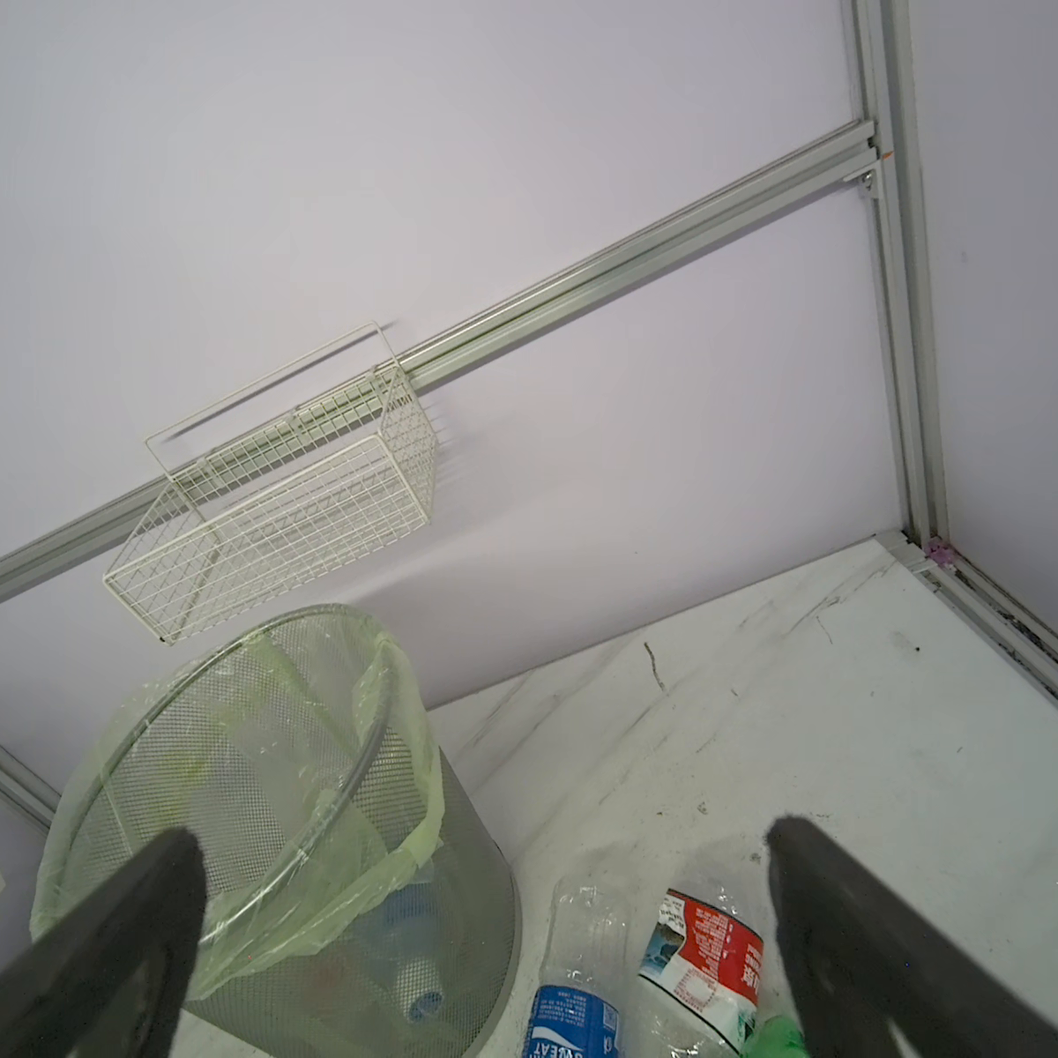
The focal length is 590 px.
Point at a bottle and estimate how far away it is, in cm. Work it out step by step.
Location: (702, 964)
Edges: (646, 949), (761, 963)
Apparent size = sqrt((761 - 646)**2 + (963 - 949)**2) = 116 px
Actual size ~ 7.8 cm
Depth = focal length * actual size / apparent size = 590 * 7.8 / 116 = 39.7 cm
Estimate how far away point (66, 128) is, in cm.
47.2
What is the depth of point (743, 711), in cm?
58.0
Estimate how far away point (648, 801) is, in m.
0.554
